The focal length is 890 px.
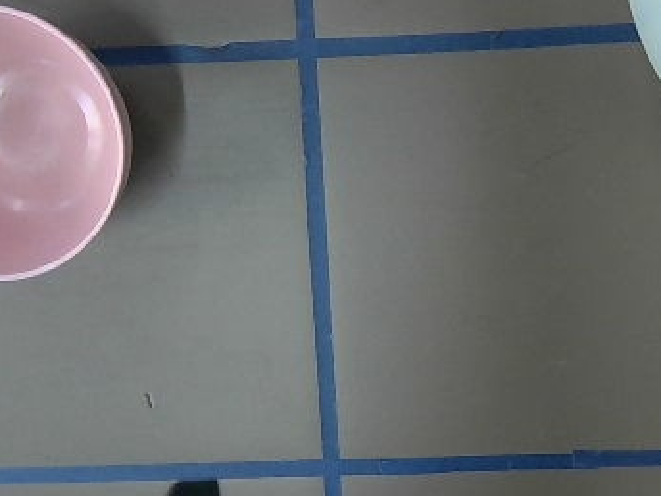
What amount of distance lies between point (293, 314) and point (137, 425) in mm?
114

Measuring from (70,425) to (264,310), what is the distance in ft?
0.44

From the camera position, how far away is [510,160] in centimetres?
46.7

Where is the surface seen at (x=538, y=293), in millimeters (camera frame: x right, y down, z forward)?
(114, 25, 483)

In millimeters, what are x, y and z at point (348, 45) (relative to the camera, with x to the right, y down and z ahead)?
(9, -107, 464)

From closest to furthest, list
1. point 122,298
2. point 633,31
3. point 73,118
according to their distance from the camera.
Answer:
point 633,31 < point 73,118 < point 122,298

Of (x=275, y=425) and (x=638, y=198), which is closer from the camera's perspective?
(x=638, y=198)

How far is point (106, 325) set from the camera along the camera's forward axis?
52.2 centimetres

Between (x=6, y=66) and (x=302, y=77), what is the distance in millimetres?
153

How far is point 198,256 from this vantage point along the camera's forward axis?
50.4 cm

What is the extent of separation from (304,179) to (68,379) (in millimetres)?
181

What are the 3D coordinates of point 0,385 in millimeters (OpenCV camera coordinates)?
(-188, 78, 540)

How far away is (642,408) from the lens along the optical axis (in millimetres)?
492

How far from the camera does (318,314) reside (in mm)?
504

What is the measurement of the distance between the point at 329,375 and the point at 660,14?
266mm

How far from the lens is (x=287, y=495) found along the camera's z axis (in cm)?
53.4

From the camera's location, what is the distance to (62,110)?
48.5 cm

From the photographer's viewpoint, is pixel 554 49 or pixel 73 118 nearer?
pixel 554 49

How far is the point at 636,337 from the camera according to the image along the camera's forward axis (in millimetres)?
482

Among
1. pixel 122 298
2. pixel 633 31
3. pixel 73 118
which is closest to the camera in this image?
pixel 633 31

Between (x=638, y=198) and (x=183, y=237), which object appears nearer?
(x=638, y=198)

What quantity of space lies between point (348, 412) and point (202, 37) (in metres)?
0.22

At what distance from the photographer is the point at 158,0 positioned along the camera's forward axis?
472mm
